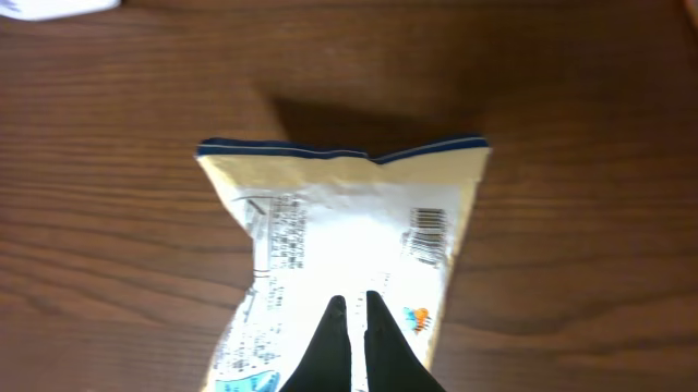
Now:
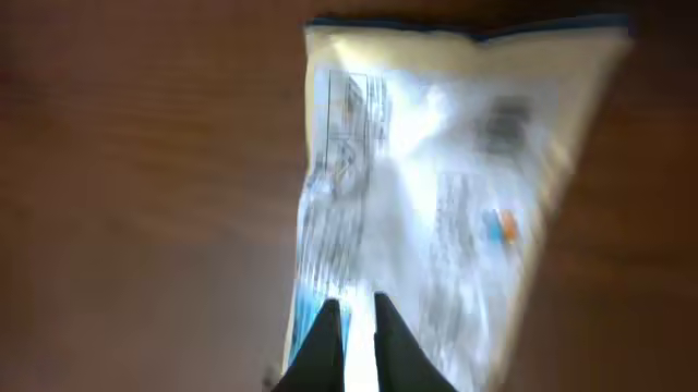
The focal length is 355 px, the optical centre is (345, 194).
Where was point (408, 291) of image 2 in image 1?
hidden
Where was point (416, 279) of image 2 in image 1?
hidden
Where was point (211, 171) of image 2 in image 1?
[139, 256]
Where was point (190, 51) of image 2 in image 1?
[123, 151]
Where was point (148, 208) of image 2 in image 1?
[79, 293]
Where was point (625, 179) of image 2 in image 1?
[494, 252]
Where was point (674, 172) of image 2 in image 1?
[531, 245]
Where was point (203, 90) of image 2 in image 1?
[133, 184]
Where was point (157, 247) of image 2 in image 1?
[86, 331]
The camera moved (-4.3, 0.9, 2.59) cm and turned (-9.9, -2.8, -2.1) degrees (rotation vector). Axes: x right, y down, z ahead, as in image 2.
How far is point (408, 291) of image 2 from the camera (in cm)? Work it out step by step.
Same point in image 1: hidden, so can't triangulate
Estimated depth ≈ 19.8 cm
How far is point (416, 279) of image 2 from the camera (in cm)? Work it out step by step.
Same point in image 1: hidden, so can't triangulate
Estimated depth ≈ 19.6 cm
